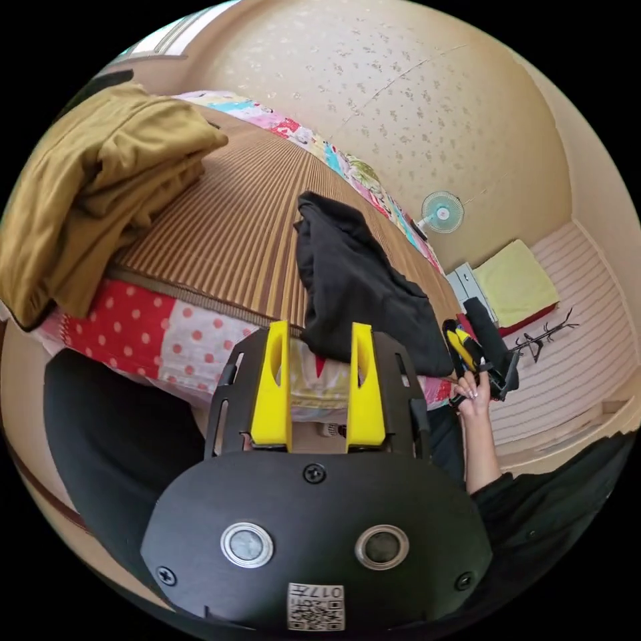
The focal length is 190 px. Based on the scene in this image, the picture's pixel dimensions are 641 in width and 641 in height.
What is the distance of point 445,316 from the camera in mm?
1000

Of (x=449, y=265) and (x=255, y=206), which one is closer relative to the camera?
(x=255, y=206)

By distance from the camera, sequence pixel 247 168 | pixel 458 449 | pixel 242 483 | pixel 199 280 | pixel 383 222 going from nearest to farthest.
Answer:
pixel 242 483
pixel 199 280
pixel 247 168
pixel 458 449
pixel 383 222

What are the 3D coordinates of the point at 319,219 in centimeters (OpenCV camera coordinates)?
(-0.7, -23.8, 37.8)

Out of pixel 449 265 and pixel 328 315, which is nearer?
pixel 328 315

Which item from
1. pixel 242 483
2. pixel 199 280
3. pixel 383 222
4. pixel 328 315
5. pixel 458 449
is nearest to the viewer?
pixel 242 483

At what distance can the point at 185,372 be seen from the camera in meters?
0.18

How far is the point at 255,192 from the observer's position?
1.124ft

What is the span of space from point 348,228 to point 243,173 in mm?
302

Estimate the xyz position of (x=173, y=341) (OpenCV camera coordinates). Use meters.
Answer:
(-0.165, 0.016, 0.170)

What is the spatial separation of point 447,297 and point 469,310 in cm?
58.3

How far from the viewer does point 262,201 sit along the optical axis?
34.5cm

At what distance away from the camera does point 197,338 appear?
186 millimetres

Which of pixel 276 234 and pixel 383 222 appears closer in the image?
pixel 276 234

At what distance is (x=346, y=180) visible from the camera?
0.99m

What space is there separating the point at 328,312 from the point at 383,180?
2.24 m

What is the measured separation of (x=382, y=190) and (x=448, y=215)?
2.482ft

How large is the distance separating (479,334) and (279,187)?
3.326 ft

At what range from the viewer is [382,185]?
1.73m

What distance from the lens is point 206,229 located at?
0.23 meters

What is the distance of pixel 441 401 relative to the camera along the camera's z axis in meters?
0.61

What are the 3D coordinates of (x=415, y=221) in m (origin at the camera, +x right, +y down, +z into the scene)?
(1.198, -1.367, 2.047)

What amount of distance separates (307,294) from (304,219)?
19.2 cm
